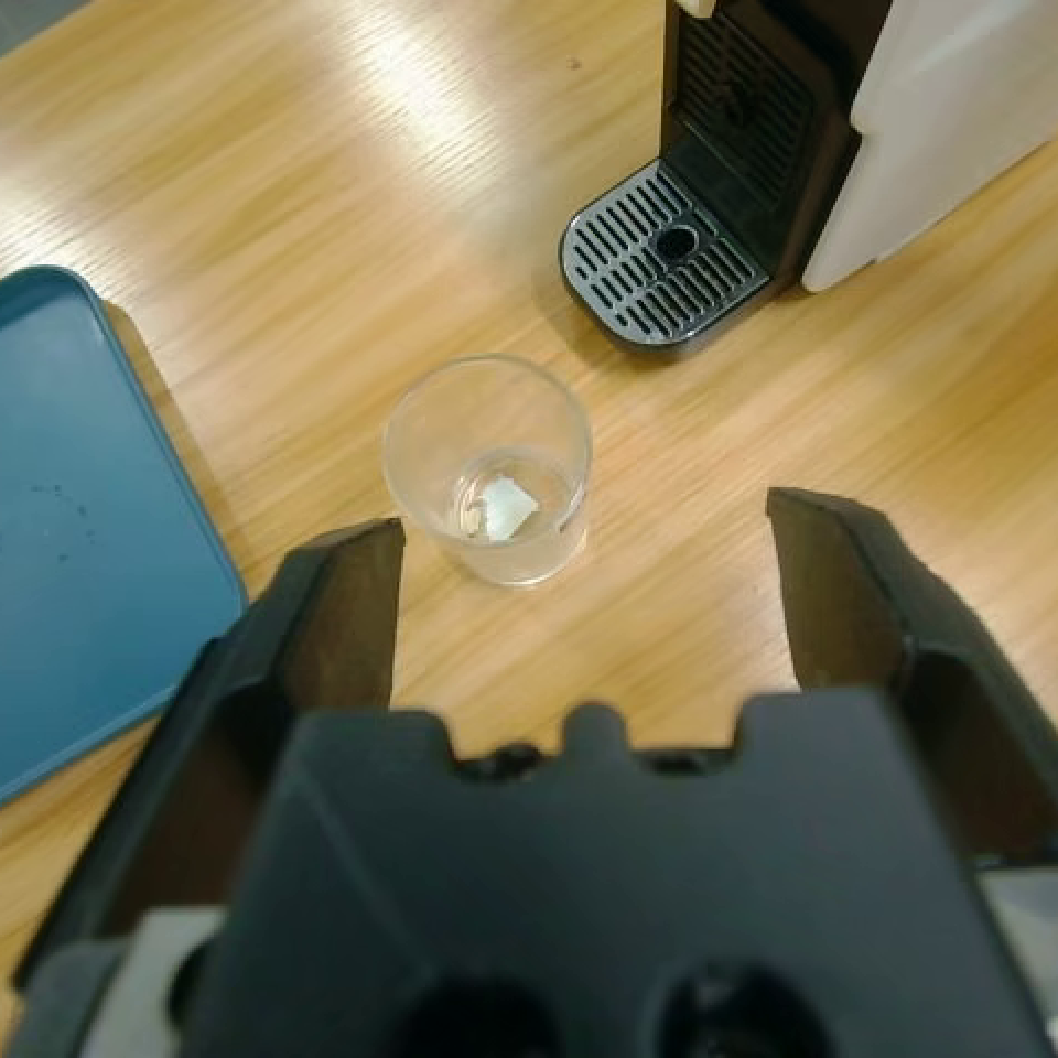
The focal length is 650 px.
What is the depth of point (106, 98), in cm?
35.7
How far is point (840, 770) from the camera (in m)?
0.05
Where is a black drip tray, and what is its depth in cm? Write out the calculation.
Position in the image: (657, 270)
Edge pixels: (596, 201), (708, 325)
Apparent span = √((708 − 596)² + (325 − 201)²) = 167 px
Real span ≈ 8.1 cm
Distance from the camera = focal length × real span / apparent span = 650 × 8.1 / 167 = 31.5 cm
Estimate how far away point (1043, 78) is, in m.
0.26
